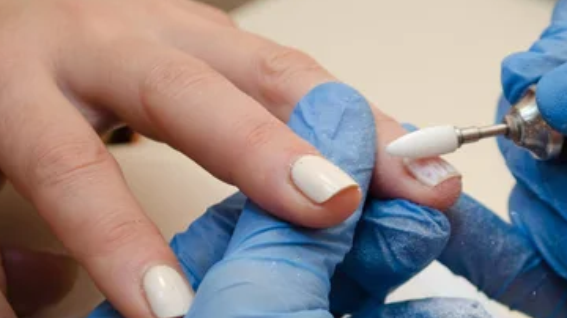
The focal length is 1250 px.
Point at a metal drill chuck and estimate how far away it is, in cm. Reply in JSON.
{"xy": [533, 128], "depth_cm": 27.0}
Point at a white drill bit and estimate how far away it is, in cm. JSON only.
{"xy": [440, 140], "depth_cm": 26.3}
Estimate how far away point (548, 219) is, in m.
0.289
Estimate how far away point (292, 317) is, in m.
0.237
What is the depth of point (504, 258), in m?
0.290
